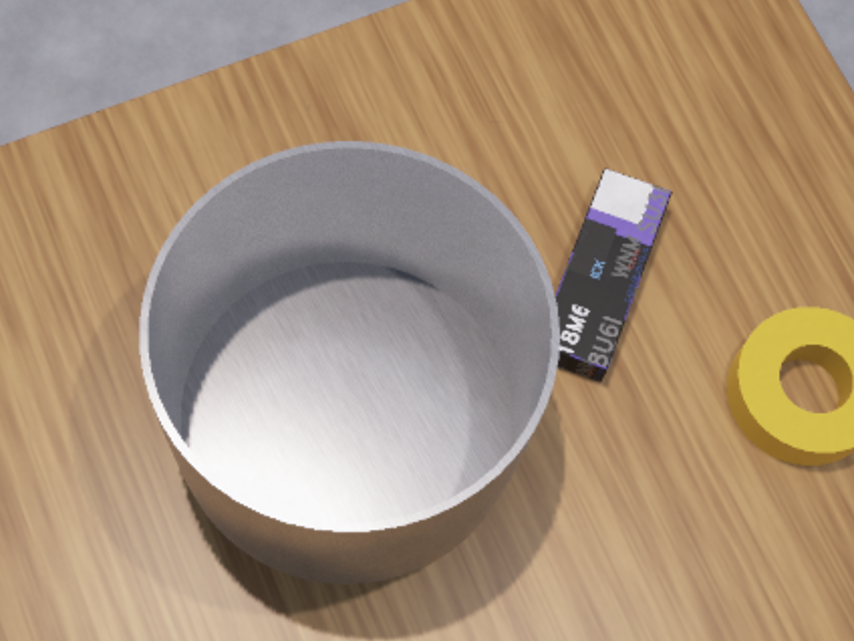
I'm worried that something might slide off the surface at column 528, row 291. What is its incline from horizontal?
90 deg.
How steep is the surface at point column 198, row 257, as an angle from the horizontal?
89 deg.
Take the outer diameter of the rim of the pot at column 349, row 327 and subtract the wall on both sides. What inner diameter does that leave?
152mm.
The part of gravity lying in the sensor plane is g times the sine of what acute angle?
23 deg.
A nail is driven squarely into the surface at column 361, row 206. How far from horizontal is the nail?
1 deg.
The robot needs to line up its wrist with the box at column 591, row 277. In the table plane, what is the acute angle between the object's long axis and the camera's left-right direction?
69 deg.
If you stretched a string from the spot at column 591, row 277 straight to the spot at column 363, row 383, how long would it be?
112mm.
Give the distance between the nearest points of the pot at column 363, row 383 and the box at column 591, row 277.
11mm.
